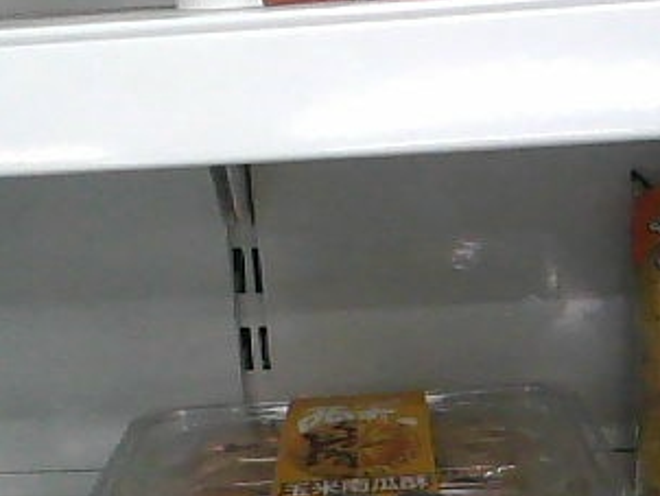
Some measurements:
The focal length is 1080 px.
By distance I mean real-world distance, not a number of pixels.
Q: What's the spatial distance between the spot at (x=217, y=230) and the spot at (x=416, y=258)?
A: 11.9 centimetres
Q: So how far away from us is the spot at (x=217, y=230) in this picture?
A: 64.2 centimetres
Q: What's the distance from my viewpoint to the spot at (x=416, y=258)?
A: 62.8 centimetres
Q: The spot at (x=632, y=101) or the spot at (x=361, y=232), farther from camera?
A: the spot at (x=361, y=232)
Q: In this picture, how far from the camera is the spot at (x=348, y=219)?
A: 62.8 centimetres
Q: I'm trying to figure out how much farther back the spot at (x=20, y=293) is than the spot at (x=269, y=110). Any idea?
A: 43.7 centimetres
